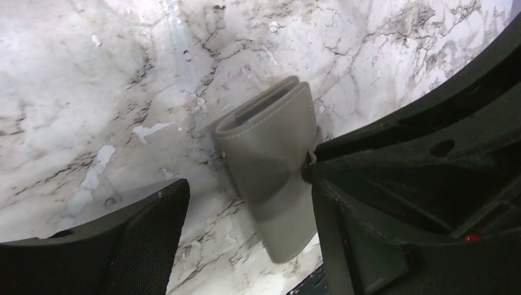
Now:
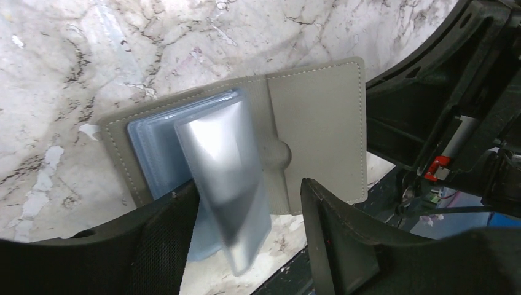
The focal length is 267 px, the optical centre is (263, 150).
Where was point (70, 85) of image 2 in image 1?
[132, 86]
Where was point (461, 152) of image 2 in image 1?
moved
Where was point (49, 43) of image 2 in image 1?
[122, 45]
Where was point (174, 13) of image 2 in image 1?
[233, 30]
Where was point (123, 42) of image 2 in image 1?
[185, 51]
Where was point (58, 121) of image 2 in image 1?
[116, 121]
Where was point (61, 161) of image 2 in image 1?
[111, 161]
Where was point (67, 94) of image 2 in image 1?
[129, 95]
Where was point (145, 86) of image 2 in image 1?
[197, 96]
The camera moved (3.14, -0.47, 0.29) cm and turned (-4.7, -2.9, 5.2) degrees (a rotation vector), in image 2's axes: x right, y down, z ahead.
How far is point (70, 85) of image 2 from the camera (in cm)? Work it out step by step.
Match in image 1: (132, 86)
Lens distortion: small
Without the rotation = (132, 86) rotated by (4.7, 2.9, -5.2) degrees = (140, 76)
Parallax in x = 140 − 70 = 70 px
Pixels from centre = 140 − 263 = -123 px
Depth = (focal length × move right − pixels from centre × move ahead) / parallax = (267 × 3.14 − (-123) × 0.29) / 70 = (838.38 − (-35.67)) / 70 = 874.05 / 70 = 12.5 cm
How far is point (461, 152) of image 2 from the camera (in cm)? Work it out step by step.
Match in image 1: it moved, so can't triangulate
Depth by eye ≈ 15.2 cm
